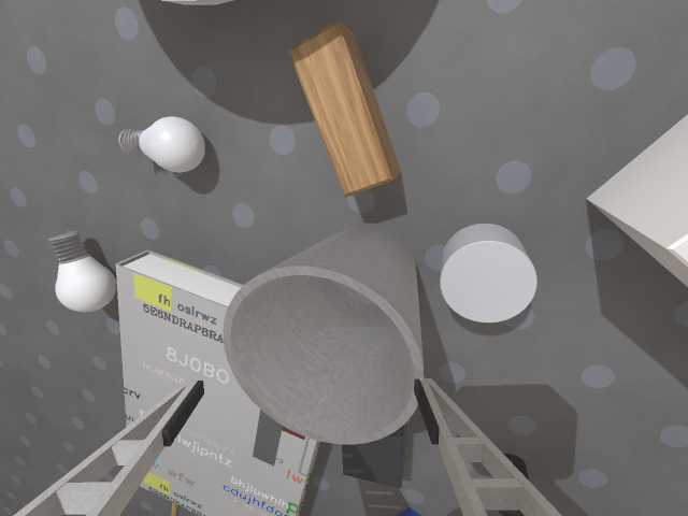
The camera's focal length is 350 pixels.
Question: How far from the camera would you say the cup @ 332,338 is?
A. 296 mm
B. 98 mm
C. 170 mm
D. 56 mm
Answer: C. 170 mm

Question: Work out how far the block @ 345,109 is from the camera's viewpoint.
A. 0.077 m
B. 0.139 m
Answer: B. 0.139 m

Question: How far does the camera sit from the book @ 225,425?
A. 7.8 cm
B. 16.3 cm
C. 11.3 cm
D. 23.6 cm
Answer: D. 23.6 cm

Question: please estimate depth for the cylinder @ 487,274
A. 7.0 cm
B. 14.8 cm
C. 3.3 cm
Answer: B. 14.8 cm

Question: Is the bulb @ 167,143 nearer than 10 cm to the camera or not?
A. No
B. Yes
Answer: A. No

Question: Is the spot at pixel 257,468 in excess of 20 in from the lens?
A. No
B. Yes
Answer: A. No

